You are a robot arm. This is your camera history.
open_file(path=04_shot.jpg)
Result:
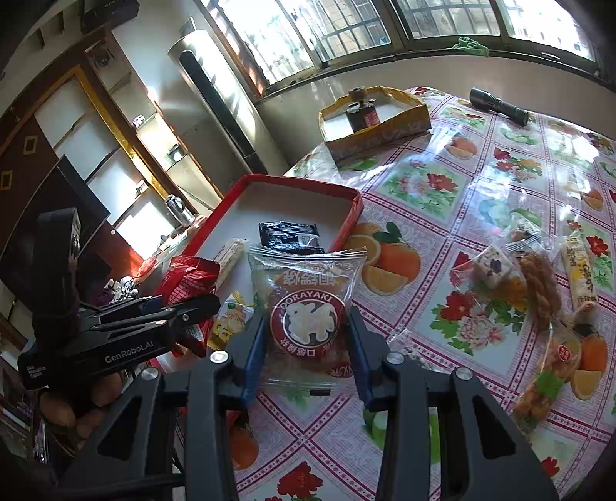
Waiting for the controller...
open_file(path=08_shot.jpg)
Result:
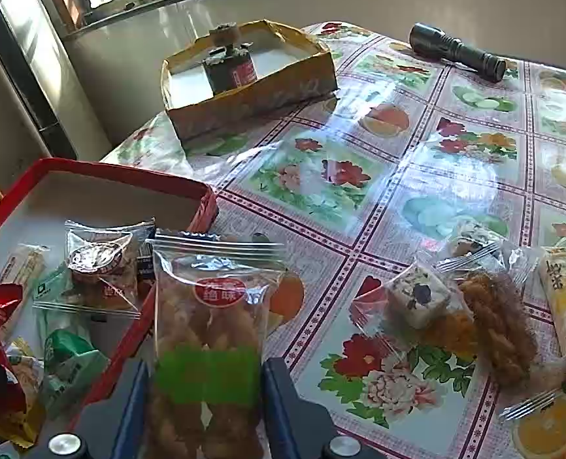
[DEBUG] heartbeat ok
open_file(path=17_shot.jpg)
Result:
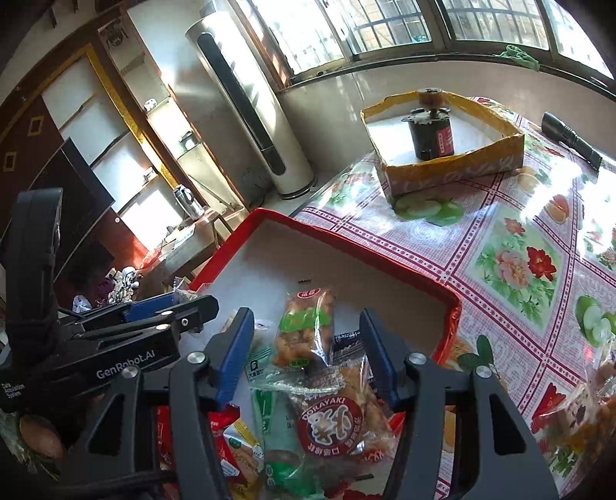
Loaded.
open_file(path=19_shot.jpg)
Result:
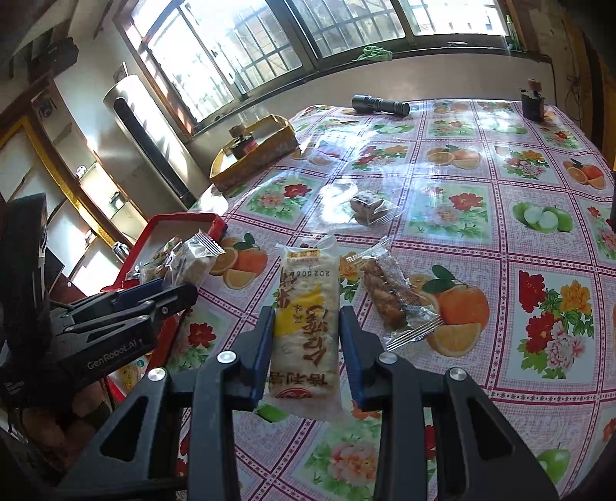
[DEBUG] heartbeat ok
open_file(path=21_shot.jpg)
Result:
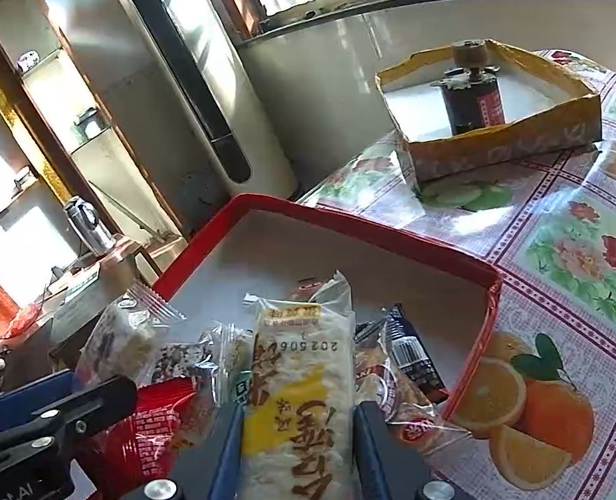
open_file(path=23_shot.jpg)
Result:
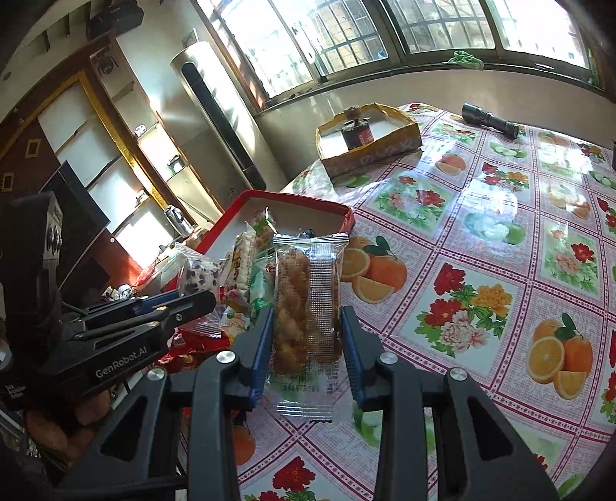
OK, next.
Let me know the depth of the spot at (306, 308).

About 11.9 centimeters from the camera.

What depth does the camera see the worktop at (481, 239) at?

Somewhere near 22.2 centimeters.

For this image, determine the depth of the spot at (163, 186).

I'd say 167.0 centimeters.

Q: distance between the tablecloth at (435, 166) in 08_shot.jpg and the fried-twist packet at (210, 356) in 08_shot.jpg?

Straight line: 30.5 centimeters.

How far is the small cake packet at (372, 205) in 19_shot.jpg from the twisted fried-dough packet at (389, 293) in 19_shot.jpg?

Approximately 11.2 centimeters.

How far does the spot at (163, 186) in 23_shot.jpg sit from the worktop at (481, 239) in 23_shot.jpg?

I'd say 208.9 centimeters.

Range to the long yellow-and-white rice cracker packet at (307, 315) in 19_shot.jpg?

11.5 centimeters, roughly.

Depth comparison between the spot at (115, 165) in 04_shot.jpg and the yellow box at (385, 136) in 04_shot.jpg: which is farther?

The spot at (115, 165) in 04_shot.jpg is further.

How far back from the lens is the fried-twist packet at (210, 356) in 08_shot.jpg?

Maybe 11.1 centimeters.

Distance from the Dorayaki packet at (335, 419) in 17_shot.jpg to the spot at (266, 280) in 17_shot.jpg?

Just about 14.0 centimeters.

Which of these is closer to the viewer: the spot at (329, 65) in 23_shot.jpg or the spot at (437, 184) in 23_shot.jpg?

Pretty sure it's the spot at (437, 184) in 23_shot.jpg.

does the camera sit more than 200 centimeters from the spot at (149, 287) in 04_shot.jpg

No

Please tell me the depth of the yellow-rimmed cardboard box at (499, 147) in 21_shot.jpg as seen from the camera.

The camera is 29.6 centimeters from the yellow-rimmed cardboard box at (499, 147) in 21_shot.jpg.

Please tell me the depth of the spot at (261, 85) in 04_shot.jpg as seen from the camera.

About 166.0 centimeters from the camera.

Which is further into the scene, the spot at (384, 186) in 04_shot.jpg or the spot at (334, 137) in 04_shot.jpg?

The spot at (334, 137) in 04_shot.jpg is farther.

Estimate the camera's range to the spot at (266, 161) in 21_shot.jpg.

It's about 199.5 centimeters away.

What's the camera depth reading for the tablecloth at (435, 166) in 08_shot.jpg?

35.0 centimeters, roughly.

